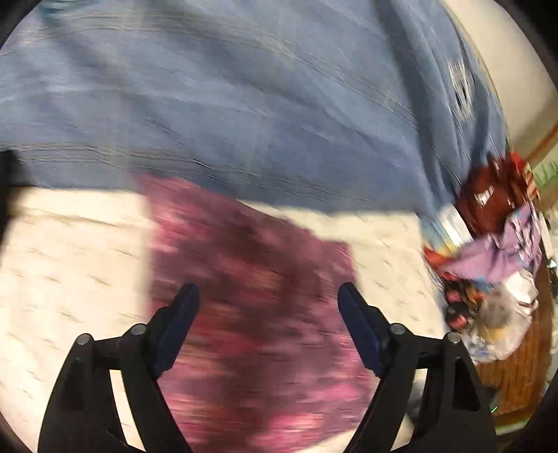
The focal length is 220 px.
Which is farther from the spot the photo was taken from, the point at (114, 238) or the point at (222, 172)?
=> That would be the point at (222, 172).
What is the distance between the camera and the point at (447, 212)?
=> Depth: 0.425 metres.
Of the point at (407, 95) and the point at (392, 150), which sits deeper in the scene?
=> It's the point at (392, 150).
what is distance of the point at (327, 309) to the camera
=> About 0.244 metres.
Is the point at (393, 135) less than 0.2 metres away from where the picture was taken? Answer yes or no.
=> No
